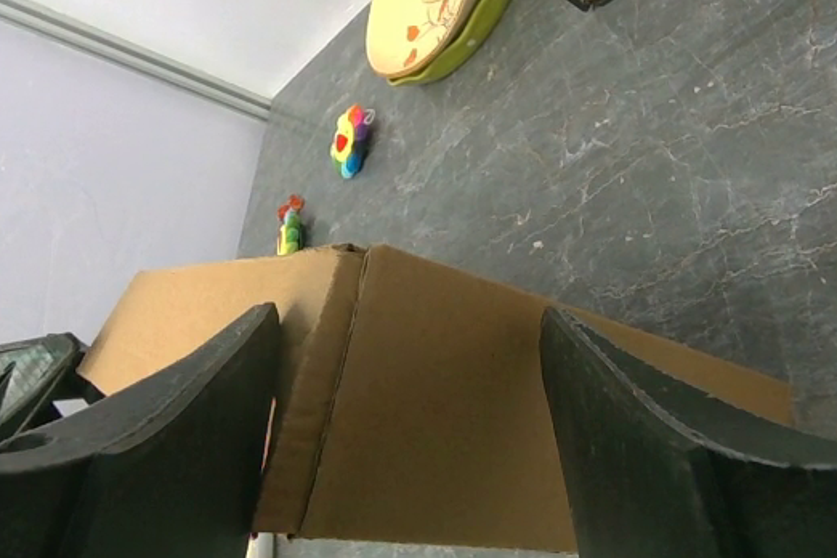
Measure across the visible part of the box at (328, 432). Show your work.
Physical span: about 5.8 cm
Edges: (323, 537), (338, 247)
Span in the image = sqrt((338 - 323)^2 + (537 - 247)^2) = 290 px
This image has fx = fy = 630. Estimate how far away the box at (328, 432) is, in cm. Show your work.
Distance = focal length * physical span / span in the image = 630 * 5.8 / 290 = 12.6 cm
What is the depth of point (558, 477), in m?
0.15
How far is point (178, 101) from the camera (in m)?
0.95
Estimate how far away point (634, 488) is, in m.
0.09
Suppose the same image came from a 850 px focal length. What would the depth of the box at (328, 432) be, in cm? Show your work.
Distance = focal length * physical span / span in the image = 850 * 5.8 / 290 = 17.0 cm
